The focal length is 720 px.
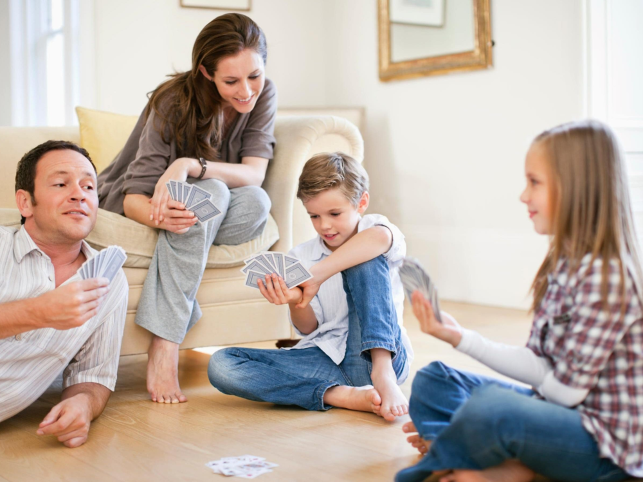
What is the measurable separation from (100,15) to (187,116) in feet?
8.38

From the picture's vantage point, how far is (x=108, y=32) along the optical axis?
4.51 meters

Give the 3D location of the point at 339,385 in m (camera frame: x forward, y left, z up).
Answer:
(2.02, -0.05, -0.40)

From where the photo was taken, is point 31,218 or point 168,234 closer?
point 31,218

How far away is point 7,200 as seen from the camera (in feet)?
9.39

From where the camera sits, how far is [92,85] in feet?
15.0

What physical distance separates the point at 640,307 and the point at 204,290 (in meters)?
1.41

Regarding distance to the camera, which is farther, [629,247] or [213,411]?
[213,411]

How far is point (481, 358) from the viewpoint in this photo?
1.37 metres

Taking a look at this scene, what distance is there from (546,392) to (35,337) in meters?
1.18

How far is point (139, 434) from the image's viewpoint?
5.88 feet

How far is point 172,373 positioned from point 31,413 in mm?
397

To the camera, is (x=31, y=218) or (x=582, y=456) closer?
(x=582, y=456)

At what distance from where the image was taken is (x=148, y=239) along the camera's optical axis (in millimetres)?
2217

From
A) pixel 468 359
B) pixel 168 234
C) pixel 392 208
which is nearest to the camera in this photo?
pixel 168 234

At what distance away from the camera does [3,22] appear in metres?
5.63

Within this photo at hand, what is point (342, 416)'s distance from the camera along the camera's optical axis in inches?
76.5

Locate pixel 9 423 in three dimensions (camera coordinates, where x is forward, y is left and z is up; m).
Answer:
(1.90, 0.82, -0.48)

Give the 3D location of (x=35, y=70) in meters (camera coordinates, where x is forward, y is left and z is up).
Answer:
(5.38, 2.13, 1.27)

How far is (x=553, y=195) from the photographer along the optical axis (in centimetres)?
135

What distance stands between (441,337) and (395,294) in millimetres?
728

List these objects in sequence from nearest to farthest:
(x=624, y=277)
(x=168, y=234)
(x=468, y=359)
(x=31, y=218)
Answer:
(x=624, y=277), (x=31, y=218), (x=168, y=234), (x=468, y=359)

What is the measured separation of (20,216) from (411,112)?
9.23 ft
